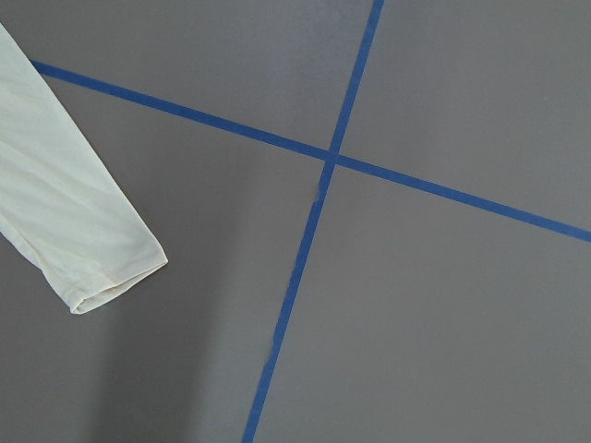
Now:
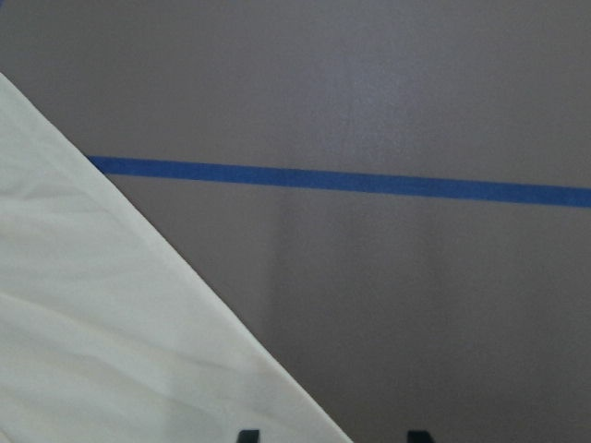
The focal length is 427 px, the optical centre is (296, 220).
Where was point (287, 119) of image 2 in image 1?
[160, 81]
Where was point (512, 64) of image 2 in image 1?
[289, 75]
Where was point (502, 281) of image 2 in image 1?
[244, 189]
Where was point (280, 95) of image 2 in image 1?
[159, 65]
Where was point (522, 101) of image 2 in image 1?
[286, 99]
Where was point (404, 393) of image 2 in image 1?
[187, 228]
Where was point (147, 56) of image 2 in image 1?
[84, 18]
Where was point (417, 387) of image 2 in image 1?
[194, 226]
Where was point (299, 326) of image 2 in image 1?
[146, 192]
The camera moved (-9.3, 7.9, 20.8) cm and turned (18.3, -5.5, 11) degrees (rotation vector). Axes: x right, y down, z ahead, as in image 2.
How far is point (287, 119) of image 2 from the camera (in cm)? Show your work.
Match in image 1: (160, 81)
Lens distortion: small
Corrected for the turn = (160, 81) rotated by (-18.3, 5.5, -11) degrees = (199, 245)
Shift in y = 245 − 119 = 126 px
Pixels from centre = 245 − 220 = 25 px
Depth = (focal length × move down − pixels from centre × move ahead) / shift = (427 × 7.9 − 25 × 20.8) / 126 = (3373.3 − 520) / 126 = 2853.3 / 126 = 22.6 cm
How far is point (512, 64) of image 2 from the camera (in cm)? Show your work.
Match in image 1: (289, 75)
Lens distortion: small
Corrected for the turn = (289, 75) rotated by (-18.3, 5.5, -11) degrees = (316, 216)
Shift in x = 316 − 512 = -196 px
Pixels from centre = 316 − 296 = 20 px
Depth = (focal length × move right − pixels from centre × move ahead) / shift = (427 × (-9.3) − 20 × 20.8) / (-196) = (-3971.1 − 416) / (-196) = -4387.1 / (-196) = 22.4 cm
